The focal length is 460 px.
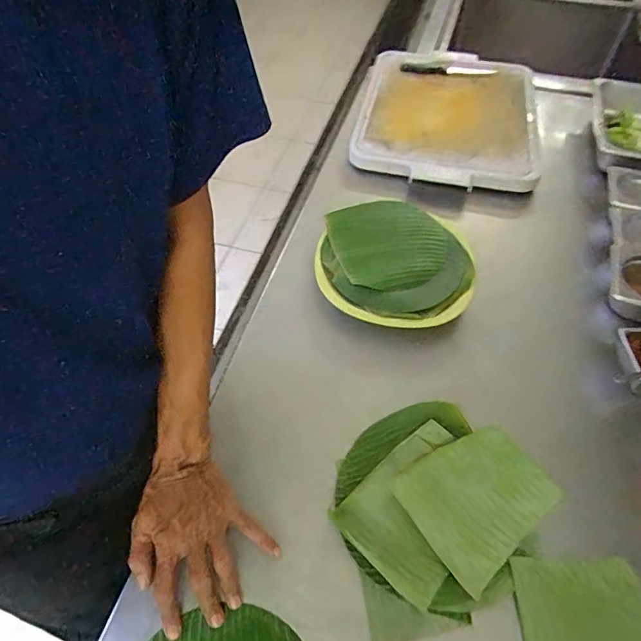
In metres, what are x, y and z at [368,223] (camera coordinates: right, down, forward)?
(0.079, -0.160, 0.754)

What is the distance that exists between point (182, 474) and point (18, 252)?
0.26 meters

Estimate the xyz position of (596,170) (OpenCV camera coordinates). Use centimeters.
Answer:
(53.3, -28.9, 88.1)

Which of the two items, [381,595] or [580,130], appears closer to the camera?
[381,595]

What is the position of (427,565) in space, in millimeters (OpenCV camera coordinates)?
(108, 249, 463)

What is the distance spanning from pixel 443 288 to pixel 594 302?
0.27 meters

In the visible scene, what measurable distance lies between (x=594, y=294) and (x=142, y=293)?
69.0 cm

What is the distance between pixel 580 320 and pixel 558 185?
33.0 cm

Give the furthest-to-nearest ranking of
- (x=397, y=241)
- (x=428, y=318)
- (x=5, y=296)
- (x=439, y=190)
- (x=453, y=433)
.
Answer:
1. (x=439, y=190)
2. (x=397, y=241)
3. (x=428, y=318)
4. (x=453, y=433)
5. (x=5, y=296)

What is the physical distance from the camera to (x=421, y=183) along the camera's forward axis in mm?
837

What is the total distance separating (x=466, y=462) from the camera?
1.682 feet

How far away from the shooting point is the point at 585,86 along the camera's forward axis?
3.621 ft

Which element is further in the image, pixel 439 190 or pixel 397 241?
pixel 439 190

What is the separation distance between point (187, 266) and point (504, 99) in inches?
36.15

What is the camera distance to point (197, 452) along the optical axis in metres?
0.49

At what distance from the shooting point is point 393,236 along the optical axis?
2.440ft

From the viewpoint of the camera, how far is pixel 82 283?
39.4 centimetres

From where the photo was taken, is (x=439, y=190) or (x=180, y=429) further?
(x=439, y=190)

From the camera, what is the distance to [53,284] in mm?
385

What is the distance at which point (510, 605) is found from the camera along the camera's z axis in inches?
17.96

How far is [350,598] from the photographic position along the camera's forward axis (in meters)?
0.46

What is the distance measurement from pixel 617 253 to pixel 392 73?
0.71 m

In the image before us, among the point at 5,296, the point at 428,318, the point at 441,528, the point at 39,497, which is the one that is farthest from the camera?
the point at 428,318
